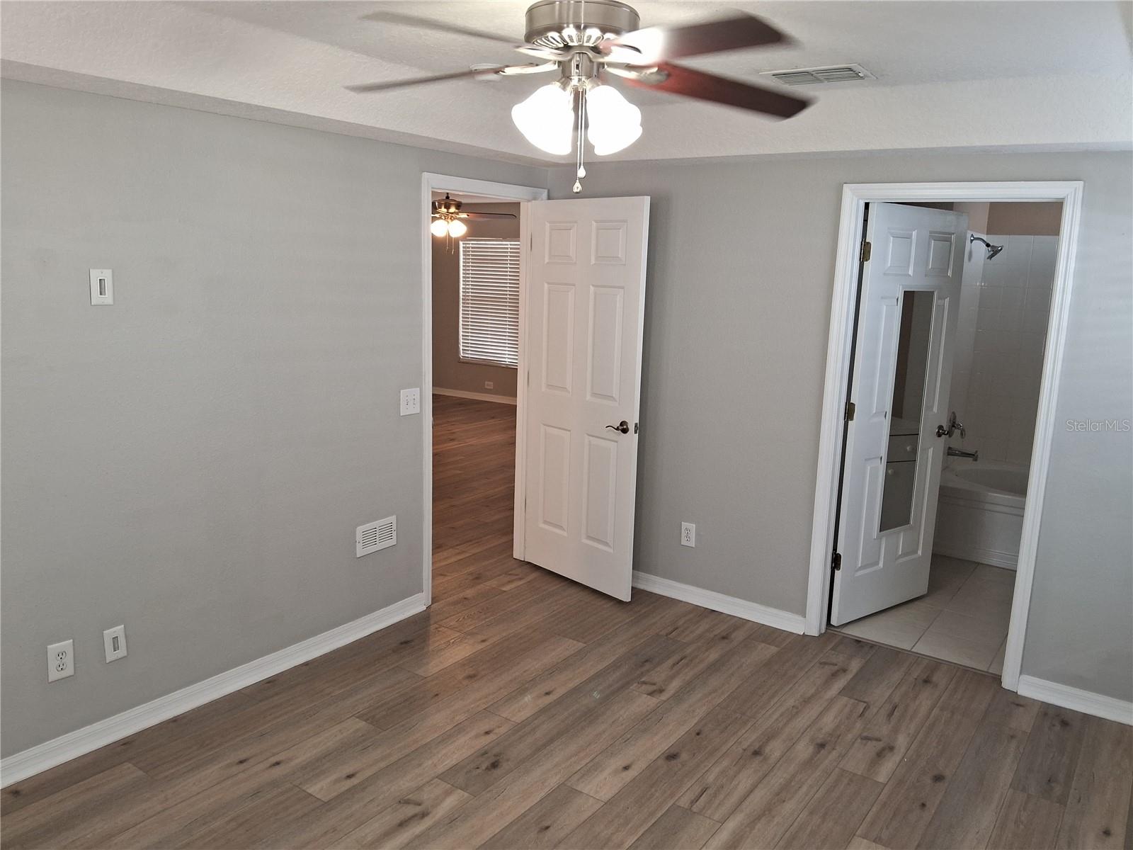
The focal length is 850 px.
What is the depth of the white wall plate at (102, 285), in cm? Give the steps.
Edge pixels: (101, 269), (101, 305)
Real span: about 11.9 cm
Span in pixels = 305 - 269 = 36 px
Distance = focal length * real span / span in pixels = 850 * 11.9 / 36 = 281.0 cm
